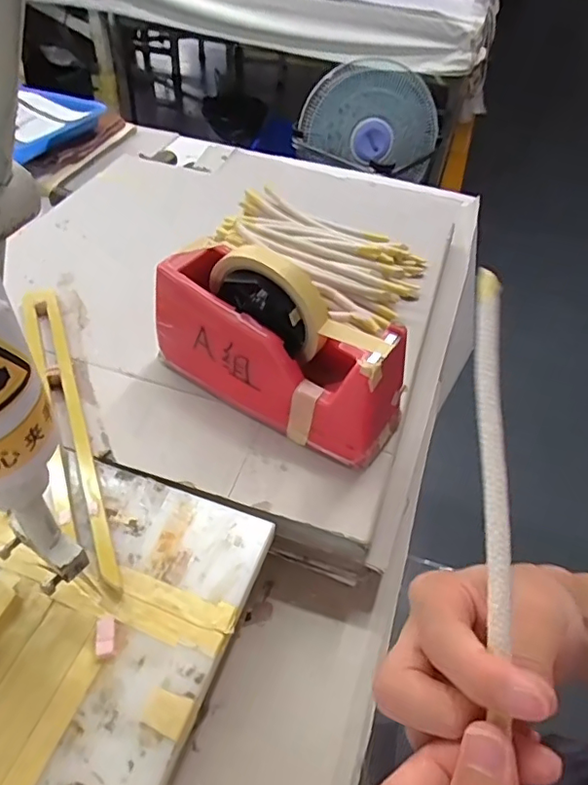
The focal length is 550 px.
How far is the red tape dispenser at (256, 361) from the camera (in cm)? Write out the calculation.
Opposite edges: (156, 277), (399, 412)
Physical span ~ 21.2 cm
Apparent span = sqrt((399 - 156)**2 + (412 - 277)**2) = 278 px
Distance = focal length * physical span / apparent span = 550 * 21.2 / 278 = 41.9 cm
